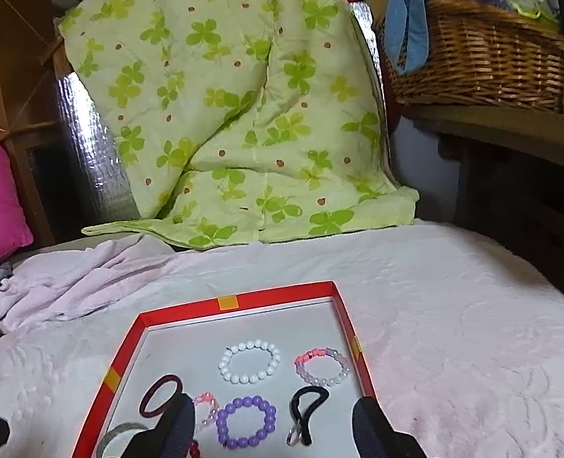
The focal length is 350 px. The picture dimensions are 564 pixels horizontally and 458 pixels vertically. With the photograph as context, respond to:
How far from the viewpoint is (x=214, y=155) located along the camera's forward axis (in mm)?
897

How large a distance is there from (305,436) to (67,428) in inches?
10.74

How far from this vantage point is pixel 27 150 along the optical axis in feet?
2.777

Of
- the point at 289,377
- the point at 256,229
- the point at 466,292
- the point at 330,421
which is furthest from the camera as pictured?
the point at 256,229

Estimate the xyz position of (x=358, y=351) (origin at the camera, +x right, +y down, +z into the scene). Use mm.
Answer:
(74, 113, 305)

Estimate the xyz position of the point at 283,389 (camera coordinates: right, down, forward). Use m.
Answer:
(0.002, 0.151, 0.300)

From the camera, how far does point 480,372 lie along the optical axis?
28.3 centimetres

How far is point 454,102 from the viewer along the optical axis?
595 millimetres

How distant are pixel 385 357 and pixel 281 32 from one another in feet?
2.827

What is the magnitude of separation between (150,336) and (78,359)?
12.0 centimetres

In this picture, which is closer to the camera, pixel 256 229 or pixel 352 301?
pixel 352 301

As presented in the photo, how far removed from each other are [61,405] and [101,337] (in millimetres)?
140

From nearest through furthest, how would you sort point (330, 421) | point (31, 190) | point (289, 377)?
point (330, 421) < point (289, 377) < point (31, 190)

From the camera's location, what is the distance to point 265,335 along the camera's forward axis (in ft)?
1.256

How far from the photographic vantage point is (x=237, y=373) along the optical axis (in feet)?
1.070

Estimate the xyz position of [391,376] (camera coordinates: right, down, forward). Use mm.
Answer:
(110, 141, 304)

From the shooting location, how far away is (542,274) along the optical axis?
1.450 feet

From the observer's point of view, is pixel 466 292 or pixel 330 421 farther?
pixel 466 292

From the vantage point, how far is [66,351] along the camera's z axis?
42.1 centimetres

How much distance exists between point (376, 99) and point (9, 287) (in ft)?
3.423

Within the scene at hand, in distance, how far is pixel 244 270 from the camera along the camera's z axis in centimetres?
58.6

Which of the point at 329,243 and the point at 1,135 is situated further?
the point at 1,135

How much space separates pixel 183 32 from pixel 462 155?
89.5cm
